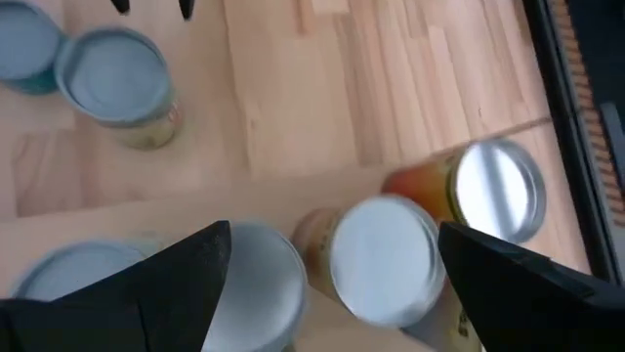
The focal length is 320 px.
The segment joining the surface at (334,112) and the surface at (364,185) has a length of 9.3 centimeters.
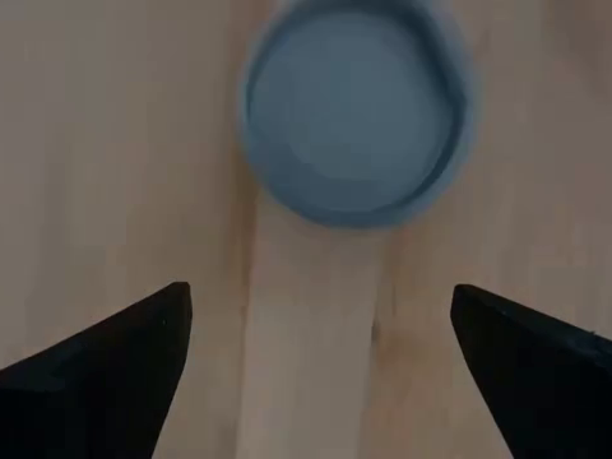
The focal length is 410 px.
The segment joining the surface at (573,335) and the surface at (131,158) has a length of 13.3 centimeters.
